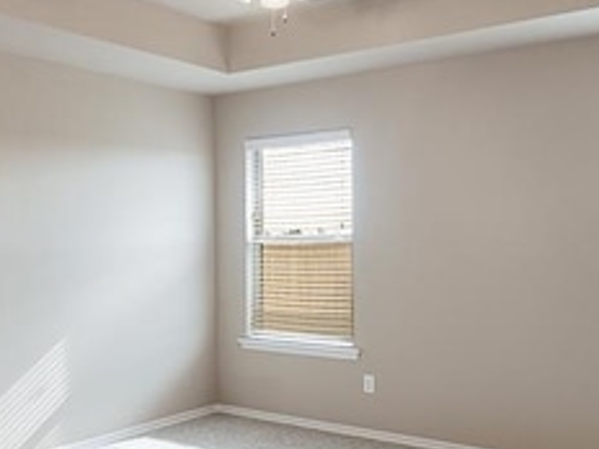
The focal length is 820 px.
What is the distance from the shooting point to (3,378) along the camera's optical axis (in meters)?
4.56

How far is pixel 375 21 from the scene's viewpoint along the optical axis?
488cm

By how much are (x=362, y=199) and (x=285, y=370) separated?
1.36m

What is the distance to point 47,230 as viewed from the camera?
4.89 m

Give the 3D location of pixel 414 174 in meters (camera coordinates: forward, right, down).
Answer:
(5.32, 0.71, -0.31)

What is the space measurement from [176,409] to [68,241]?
1579 mm

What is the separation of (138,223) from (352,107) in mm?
1638

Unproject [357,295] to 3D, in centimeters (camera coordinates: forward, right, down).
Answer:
(555, 37, 48)

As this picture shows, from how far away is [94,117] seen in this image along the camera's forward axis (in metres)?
5.22

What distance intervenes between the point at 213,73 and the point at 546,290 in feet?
8.06

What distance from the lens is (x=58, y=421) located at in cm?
489

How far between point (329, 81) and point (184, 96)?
42.2 inches

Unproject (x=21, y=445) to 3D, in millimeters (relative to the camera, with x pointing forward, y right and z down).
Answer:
(4654, -1636, 1300)

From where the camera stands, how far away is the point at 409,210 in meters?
5.34

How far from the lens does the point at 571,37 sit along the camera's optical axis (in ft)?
15.5

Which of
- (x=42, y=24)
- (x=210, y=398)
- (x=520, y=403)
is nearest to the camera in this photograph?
(x=42, y=24)

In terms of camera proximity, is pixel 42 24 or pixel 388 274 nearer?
pixel 42 24

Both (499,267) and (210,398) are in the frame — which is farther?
(210,398)

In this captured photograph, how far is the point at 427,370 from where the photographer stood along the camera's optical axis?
17.2 ft

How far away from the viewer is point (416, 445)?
522 centimetres

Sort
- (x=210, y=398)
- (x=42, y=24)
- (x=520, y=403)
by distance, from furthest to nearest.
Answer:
(x=210, y=398) → (x=520, y=403) → (x=42, y=24)

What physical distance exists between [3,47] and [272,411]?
311 centimetres

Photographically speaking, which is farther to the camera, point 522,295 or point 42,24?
point 522,295
